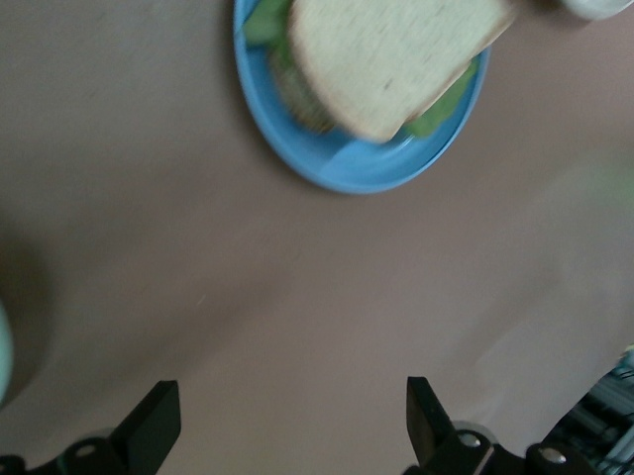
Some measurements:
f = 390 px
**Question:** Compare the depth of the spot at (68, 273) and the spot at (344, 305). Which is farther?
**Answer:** The spot at (344, 305).

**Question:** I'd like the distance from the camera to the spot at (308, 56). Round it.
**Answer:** 21 centimeters.

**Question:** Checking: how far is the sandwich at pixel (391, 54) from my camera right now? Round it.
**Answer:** 22 centimeters.

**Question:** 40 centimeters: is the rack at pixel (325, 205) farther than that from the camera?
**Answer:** I don't see any rack in this image.

